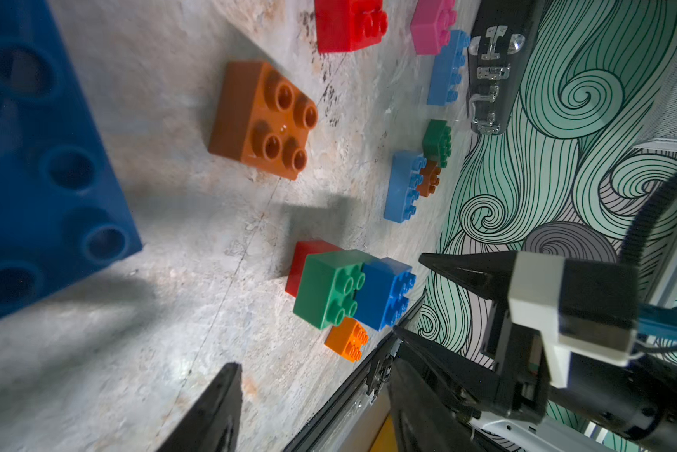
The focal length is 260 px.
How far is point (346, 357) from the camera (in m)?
0.246
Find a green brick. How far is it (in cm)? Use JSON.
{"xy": [332, 278], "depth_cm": 13.1}
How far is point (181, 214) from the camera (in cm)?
9.7
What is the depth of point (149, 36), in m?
0.075
